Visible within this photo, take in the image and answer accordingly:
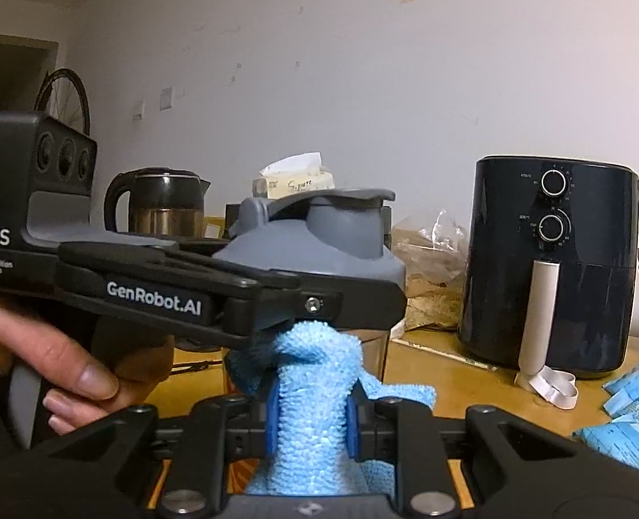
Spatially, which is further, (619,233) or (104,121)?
(104,121)

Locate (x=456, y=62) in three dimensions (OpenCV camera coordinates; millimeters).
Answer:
(343, -493, 943)

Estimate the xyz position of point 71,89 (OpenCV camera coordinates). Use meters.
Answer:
(-1.455, -1.028, 2.065)

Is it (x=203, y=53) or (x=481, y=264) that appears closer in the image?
(x=481, y=264)

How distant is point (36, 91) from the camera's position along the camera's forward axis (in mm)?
2428

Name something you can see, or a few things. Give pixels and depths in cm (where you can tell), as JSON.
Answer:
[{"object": "fryer", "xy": [550, 256], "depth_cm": 47.2}, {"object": "bottle", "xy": [327, 256], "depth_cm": 16.7}, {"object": "wooden worktop", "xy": [481, 394]}, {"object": "cloth", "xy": [310, 404], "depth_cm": 11.0}, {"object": "kettle", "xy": [161, 205], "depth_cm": 79.2}]

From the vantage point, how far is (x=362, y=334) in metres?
0.172

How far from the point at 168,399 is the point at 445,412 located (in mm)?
287

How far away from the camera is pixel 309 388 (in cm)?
11.2

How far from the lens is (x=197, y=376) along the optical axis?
0.466 meters

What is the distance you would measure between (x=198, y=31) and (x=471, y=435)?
1757mm

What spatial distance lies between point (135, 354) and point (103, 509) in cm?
14.4

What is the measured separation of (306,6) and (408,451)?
1.388 meters

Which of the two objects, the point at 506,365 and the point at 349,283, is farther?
the point at 506,365

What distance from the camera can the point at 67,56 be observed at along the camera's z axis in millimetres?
2252

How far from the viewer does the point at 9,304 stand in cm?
15.4

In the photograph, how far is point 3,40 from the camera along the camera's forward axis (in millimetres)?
1952

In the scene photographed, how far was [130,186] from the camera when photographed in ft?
2.651
